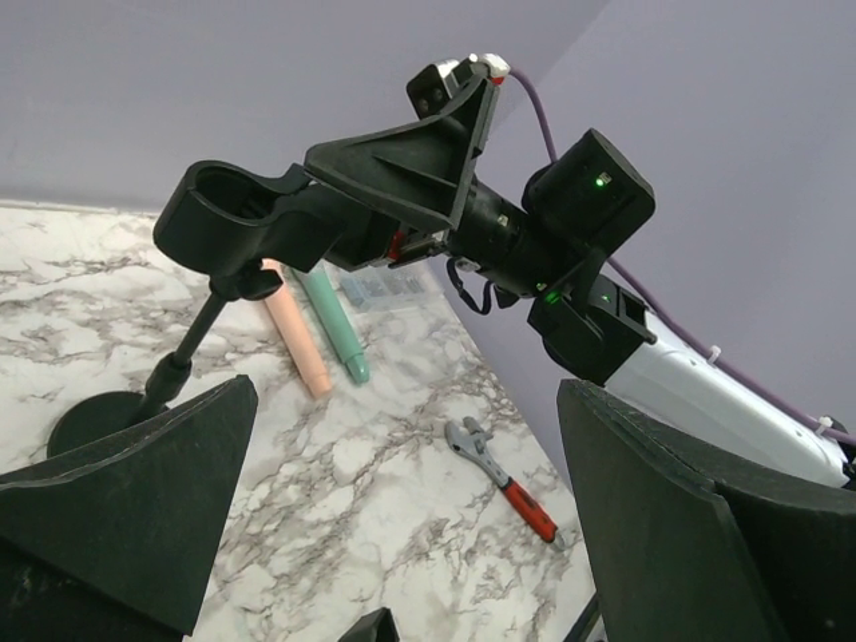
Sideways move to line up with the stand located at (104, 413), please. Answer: Roughly 281 millimeters to the left for the stand.
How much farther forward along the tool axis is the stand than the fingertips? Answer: About 154 millimeters, forward only.
